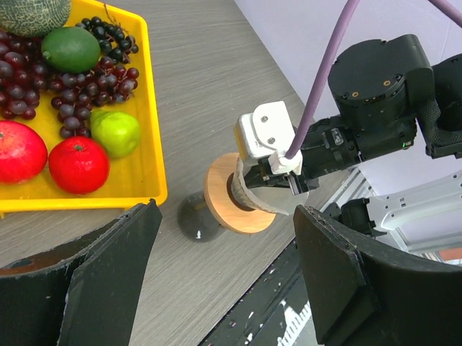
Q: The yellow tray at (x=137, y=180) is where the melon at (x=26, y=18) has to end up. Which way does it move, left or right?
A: right
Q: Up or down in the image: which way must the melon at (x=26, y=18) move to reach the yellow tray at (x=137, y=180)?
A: down
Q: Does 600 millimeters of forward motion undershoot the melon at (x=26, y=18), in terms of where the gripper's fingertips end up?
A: no
